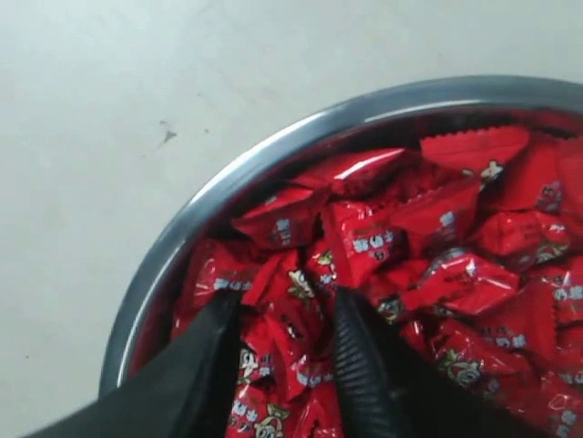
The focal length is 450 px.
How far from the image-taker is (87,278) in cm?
18.4

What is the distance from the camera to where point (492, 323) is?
0.489ft

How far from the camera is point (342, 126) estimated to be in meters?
0.128

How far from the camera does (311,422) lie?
0.163m

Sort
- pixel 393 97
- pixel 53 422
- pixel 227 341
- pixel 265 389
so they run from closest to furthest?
pixel 227 341 → pixel 393 97 → pixel 265 389 → pixel 53 422

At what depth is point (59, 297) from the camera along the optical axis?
18.6cm

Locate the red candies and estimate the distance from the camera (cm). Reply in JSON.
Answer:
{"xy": [437, 275], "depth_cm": 14.2}

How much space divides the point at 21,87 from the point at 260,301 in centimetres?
12.3

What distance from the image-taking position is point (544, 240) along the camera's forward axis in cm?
14.0

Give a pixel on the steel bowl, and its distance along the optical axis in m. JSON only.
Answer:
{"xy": [183, 220], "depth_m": 0.135}

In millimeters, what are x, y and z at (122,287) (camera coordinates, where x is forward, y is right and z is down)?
(183, -68, 35)

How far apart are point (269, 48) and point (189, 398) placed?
4.93 inches

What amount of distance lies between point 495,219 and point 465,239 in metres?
0.011

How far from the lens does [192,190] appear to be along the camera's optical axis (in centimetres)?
17.3

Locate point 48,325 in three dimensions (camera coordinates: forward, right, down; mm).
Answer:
(189, -100, 52)

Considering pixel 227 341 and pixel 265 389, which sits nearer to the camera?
pixel 227 341

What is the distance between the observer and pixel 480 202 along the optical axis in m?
0.146

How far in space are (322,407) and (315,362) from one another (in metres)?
0.017

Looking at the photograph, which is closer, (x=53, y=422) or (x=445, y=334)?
(x=445, y=334)
